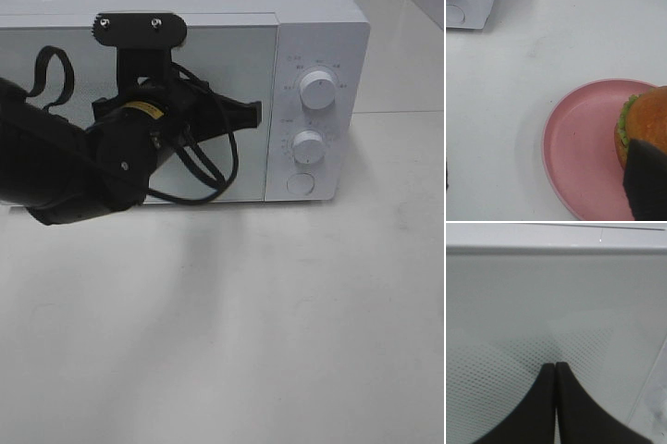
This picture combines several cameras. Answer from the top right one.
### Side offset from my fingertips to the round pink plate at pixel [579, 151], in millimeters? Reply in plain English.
Roughly 59mm to the right for the round pink plate at pixel [579, 151].

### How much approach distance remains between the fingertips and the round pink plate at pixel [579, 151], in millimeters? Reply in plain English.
Close to 226mm.

